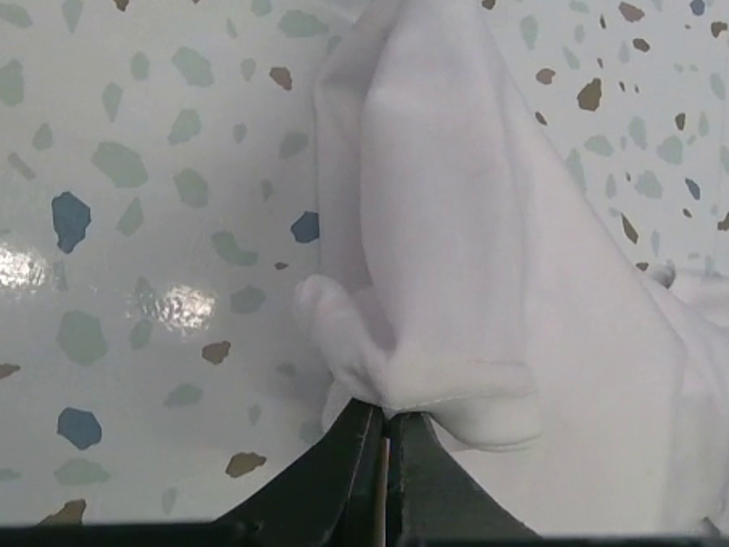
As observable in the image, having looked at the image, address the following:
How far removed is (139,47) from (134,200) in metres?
0.06

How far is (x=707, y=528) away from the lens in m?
0.32

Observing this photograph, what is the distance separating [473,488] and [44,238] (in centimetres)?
19.9

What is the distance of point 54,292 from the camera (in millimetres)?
230

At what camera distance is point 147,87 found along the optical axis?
0.25 m

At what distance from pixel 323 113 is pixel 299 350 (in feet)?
0.32

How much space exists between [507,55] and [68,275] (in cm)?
23.3

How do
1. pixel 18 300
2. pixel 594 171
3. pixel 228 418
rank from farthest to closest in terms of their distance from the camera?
pixel 594 171 > pixel 228 418 > pixel 18 300

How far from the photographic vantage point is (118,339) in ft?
0.77

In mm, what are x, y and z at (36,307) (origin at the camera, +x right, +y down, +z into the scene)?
(-113, 12, 227)

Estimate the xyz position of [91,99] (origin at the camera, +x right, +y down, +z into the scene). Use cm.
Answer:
(-10.1, -6.4, 24.5)

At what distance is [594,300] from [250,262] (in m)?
0.14

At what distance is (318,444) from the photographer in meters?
0.10

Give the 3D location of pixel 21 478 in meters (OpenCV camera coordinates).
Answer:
(-0.114, 0.069, 0.218)

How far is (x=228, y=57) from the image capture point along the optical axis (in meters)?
0.27

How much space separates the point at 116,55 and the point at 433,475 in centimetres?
22.2

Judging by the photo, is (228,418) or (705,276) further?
(705,276)

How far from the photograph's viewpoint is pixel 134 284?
24.1cm

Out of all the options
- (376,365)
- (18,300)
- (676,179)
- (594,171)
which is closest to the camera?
(376,365)

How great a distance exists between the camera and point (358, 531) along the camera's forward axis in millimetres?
77

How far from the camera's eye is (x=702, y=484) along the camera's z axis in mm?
305

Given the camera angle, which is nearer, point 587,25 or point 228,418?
point 228,418

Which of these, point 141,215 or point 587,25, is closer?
point 141,215
